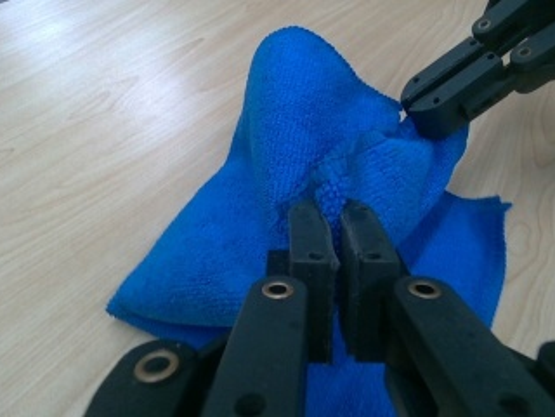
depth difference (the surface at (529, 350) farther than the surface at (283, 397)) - 12.0 cm
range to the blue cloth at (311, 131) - 13.2 cm
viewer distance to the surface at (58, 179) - 22.3 cm
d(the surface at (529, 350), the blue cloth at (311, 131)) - 14.2 cm
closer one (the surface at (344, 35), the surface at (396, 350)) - the surface at (396, 350)
